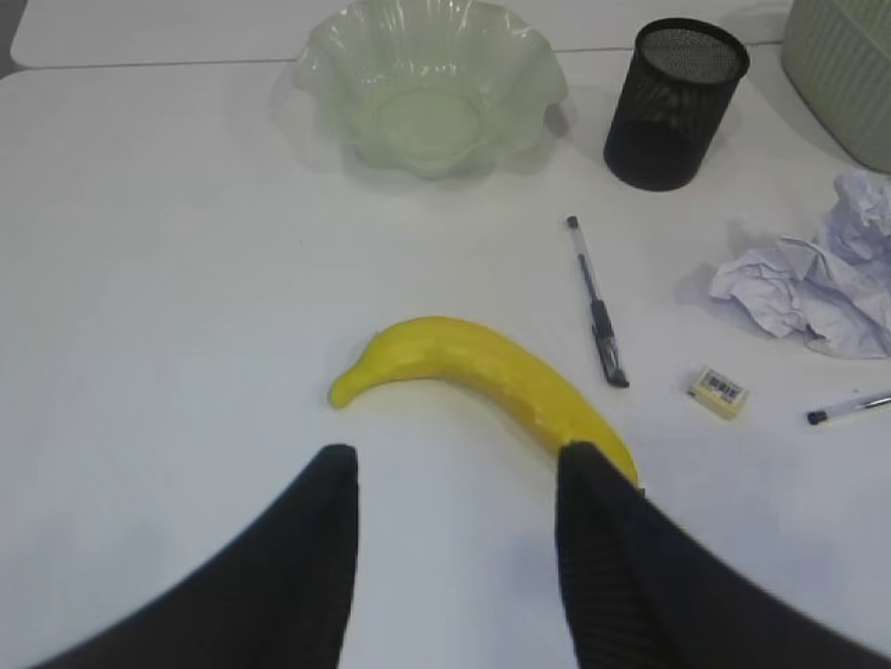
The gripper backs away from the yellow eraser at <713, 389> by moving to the left.
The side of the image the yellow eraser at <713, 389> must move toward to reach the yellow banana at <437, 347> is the left.
